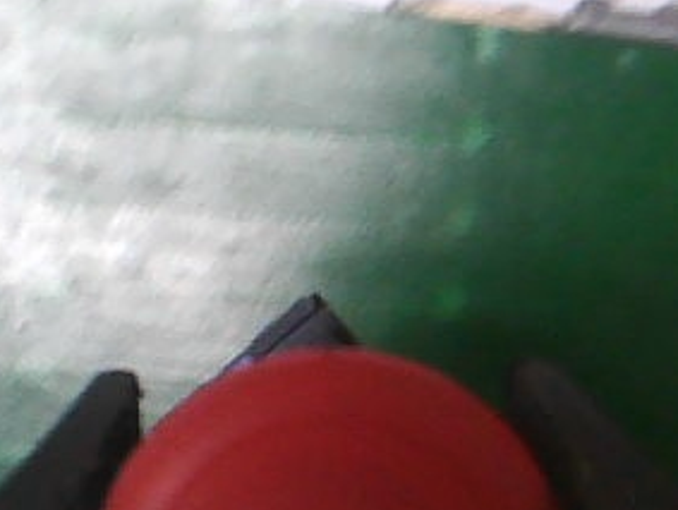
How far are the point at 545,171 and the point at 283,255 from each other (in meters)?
0.050

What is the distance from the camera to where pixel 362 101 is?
0.215 metres

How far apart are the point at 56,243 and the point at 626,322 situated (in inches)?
4.09

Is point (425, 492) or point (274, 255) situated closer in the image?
point (425, 492)

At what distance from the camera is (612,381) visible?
8.43 inches

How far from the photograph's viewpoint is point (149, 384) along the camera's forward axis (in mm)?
216

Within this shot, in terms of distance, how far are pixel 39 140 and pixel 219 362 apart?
5.3cm

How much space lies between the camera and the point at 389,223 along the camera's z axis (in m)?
0.215

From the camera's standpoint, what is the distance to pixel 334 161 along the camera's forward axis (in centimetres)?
21.5

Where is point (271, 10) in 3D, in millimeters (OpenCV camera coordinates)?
(-12, -45, 215)

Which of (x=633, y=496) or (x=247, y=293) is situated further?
(x=247, y=293)

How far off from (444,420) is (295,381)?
0.012 meters

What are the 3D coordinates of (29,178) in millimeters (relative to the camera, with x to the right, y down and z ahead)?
(-57, -14, 216)

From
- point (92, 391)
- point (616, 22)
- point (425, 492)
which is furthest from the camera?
point (616, 22)

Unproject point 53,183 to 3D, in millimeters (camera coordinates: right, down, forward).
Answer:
(-52, -13, 216)

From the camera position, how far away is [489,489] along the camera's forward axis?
0.089 m

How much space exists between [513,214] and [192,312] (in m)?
0.061

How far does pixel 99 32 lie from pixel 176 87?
0.058 ft

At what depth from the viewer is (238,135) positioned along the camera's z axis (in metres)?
0.215

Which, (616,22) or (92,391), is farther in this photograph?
(616,22)

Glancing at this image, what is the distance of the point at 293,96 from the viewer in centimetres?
21.5

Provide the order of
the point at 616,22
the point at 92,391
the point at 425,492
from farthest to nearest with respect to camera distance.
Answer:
1. the point at 616,22
2. the point at 92,391
3. the point at 425,492

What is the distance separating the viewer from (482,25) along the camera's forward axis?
0.214m
